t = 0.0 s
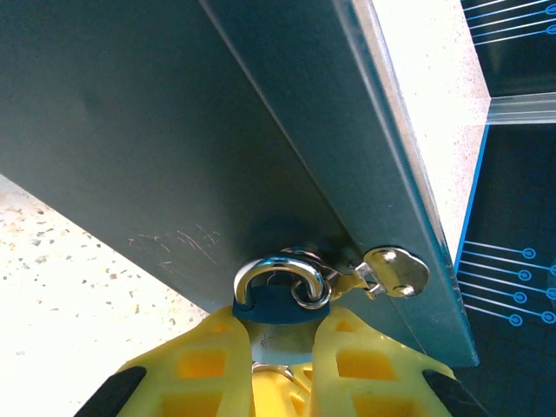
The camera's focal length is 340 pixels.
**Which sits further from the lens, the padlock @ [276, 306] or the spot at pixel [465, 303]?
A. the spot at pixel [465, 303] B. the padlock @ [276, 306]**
A

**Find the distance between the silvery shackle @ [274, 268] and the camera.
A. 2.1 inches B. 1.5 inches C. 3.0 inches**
C

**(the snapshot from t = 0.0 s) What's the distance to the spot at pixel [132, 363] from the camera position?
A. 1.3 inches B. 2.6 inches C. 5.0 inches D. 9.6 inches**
B

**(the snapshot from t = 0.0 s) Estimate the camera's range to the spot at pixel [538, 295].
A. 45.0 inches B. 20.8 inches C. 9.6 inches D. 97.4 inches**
B

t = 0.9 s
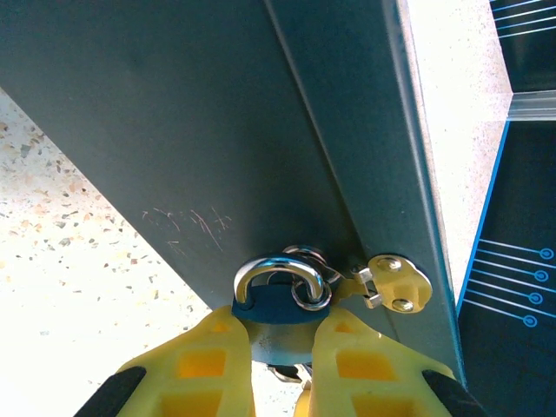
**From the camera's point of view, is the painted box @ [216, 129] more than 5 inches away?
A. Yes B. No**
B

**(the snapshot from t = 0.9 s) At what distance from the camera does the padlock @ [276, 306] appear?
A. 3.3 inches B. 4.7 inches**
A

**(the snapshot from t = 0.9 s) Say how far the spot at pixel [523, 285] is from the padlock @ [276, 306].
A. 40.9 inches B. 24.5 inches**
B

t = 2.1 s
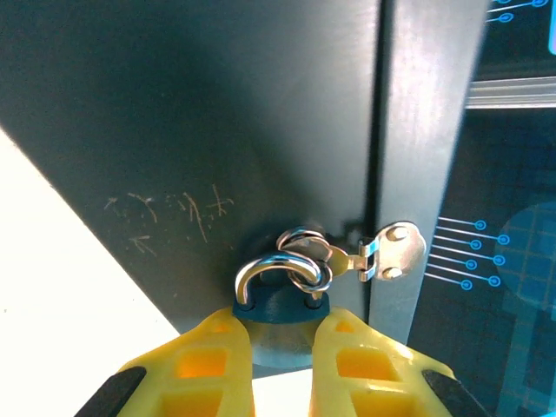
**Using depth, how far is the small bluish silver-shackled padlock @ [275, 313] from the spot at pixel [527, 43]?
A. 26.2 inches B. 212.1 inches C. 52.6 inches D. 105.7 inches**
A

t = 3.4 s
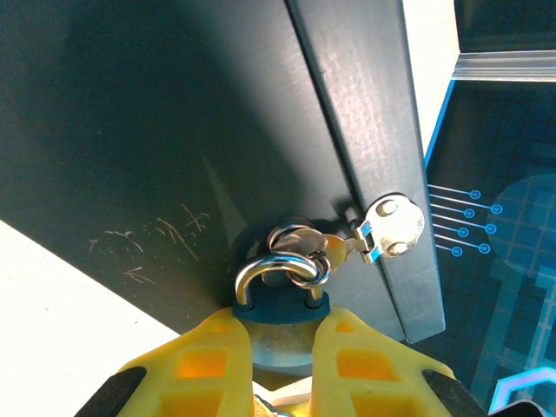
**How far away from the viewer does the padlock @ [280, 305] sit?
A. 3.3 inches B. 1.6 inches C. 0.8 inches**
A

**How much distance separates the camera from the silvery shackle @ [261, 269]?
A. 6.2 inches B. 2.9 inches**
B

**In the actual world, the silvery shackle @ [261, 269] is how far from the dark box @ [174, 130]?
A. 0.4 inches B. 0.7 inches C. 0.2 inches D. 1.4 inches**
D

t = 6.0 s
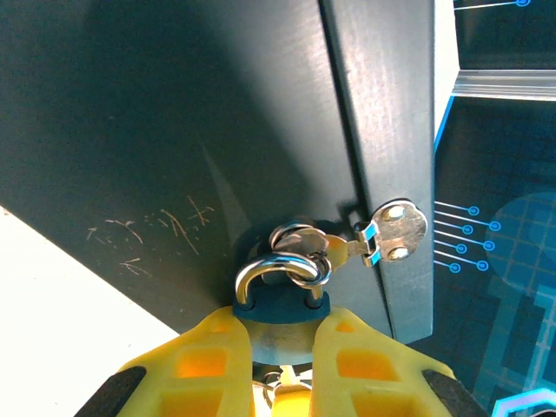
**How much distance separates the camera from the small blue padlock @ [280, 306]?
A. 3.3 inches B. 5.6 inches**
A

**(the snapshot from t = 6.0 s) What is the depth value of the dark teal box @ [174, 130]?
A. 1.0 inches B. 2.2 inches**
B

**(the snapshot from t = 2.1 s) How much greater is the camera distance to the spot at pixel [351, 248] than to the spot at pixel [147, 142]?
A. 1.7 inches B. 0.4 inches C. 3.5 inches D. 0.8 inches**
D

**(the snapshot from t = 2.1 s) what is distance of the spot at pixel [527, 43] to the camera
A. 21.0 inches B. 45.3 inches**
A

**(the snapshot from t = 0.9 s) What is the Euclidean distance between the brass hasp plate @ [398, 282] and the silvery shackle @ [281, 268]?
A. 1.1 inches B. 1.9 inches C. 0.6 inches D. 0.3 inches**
A

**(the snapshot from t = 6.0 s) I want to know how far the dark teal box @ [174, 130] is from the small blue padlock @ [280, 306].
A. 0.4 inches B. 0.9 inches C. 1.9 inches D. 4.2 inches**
C

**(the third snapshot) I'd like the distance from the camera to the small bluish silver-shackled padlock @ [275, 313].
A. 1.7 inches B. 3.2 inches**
B

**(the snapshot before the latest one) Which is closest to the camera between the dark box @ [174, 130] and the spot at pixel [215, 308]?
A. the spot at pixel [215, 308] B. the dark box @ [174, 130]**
B

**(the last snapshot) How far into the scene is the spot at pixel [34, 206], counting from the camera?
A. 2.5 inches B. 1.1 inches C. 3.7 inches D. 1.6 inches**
A

